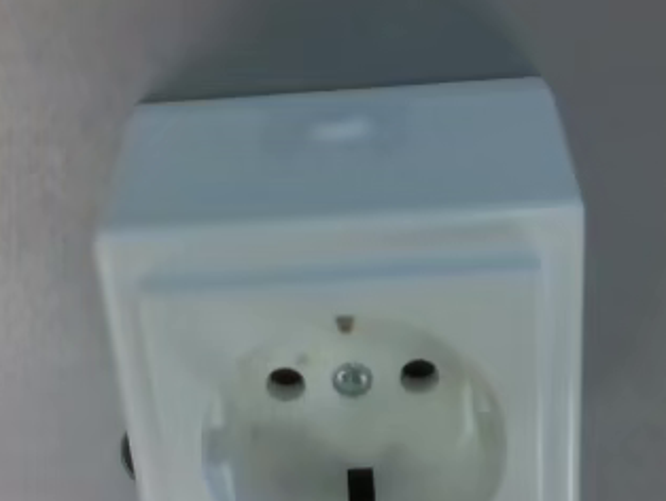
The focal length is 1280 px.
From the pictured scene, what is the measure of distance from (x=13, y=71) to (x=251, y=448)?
0.223ft

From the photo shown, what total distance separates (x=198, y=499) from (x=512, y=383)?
0.04 meters

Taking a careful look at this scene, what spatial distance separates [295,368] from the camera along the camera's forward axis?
0.601ft

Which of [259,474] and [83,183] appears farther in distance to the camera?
[83,183]

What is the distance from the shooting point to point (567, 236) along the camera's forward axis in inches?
6.28

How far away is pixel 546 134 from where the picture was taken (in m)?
0.18

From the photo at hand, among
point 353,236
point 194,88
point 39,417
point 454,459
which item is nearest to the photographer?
point 353,236

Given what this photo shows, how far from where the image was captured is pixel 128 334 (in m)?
0.17

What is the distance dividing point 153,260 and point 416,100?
0.05 m

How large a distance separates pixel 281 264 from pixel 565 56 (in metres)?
0.06

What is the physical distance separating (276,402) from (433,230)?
41mm

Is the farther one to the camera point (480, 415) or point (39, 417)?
point (39, 417)

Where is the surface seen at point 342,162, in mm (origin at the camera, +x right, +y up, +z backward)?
(1, 12, -176)

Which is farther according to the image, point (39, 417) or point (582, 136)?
point (39, 417)

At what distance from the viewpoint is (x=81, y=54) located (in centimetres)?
20.0

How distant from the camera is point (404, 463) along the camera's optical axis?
187 mm

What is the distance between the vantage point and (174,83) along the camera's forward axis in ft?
0.66

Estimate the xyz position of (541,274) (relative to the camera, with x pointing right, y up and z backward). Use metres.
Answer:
(0.025, -0.003, -0.160)

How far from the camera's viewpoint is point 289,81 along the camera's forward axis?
7.89 inches

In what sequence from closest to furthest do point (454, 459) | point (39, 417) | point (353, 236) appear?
point (353, 236)
point (454, 459)
point (39, 417)

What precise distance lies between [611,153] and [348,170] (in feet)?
0.17

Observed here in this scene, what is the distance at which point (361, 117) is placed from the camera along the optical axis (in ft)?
0.62

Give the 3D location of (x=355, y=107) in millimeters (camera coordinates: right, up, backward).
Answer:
(3, 21, -193)
